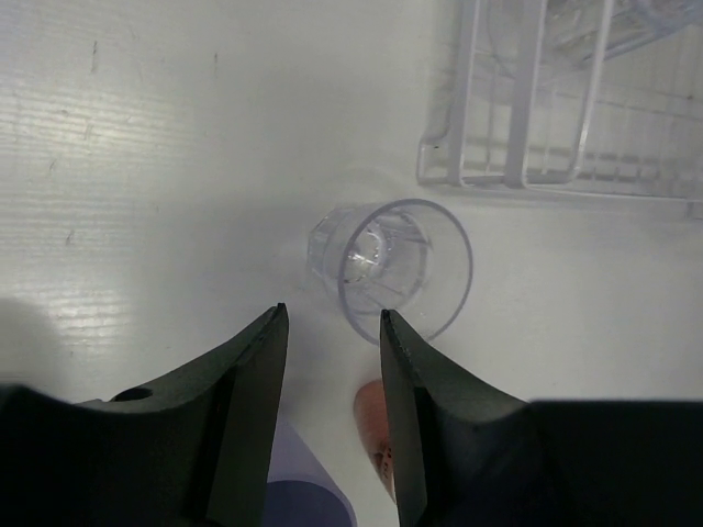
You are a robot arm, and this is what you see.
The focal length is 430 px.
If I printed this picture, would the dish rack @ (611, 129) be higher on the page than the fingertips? Yes.
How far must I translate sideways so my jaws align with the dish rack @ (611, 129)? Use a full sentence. Measured sideways from the fingers, the position of the dish rack is 9.6 in to the right.
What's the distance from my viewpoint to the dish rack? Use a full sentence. The range from the camera to the dish rack is 15.5 in.
